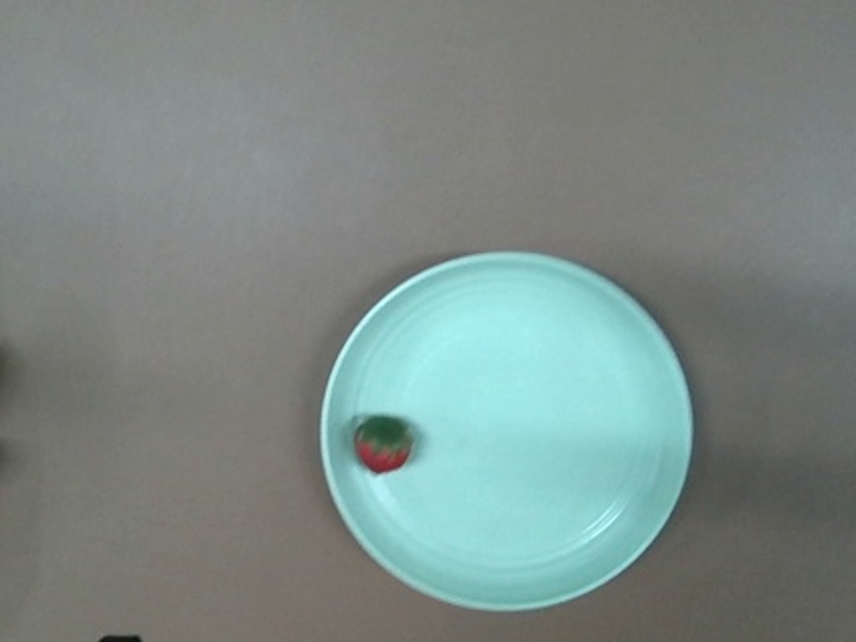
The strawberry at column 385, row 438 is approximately 3.1 centimetres in width.
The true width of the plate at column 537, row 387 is 19.9 centimetres.
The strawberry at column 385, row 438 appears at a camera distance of 43.3 centimetres.
